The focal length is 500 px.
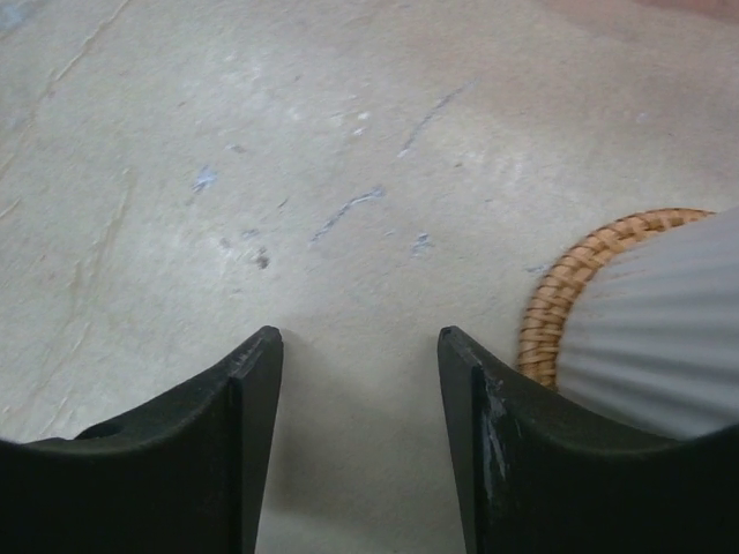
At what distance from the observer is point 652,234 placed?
15.0 centimetres

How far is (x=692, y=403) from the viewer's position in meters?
0.081

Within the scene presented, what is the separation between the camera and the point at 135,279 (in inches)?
6.09

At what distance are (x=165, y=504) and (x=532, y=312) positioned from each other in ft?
0.380

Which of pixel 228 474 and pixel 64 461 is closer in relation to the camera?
pixel 64 461

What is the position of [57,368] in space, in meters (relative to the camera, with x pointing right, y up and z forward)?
(-0.097, -0.028, 0.152)

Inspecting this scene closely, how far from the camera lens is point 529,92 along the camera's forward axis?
0.523 feet

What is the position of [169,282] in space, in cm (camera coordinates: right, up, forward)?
(-6.2, -0.2, 15.5)

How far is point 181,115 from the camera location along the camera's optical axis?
0.159m

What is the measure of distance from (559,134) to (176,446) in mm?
143

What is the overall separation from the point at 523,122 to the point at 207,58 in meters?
0.103

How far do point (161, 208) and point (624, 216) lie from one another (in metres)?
0.145

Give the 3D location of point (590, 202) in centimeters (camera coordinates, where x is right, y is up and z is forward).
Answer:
(6.9, 2.3, 15.7)

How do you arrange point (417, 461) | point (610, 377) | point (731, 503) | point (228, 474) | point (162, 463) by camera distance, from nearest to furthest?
point (731, 503) → point (162, 463) → point (228, 474) → point (610, 377) → point (417, 461)

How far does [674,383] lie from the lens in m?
0.087

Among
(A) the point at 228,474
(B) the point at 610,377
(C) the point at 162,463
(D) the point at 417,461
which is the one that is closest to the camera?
(C) the point at 162,463

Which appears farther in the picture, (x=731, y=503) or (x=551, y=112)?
(x=551, y=112)

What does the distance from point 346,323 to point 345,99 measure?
71 millimetres

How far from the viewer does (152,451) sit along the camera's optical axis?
0.060m

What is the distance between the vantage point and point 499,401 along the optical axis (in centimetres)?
8.5

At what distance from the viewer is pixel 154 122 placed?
0.158m

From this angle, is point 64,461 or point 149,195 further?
point 149,195

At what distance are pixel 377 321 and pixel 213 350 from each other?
0.168 ft
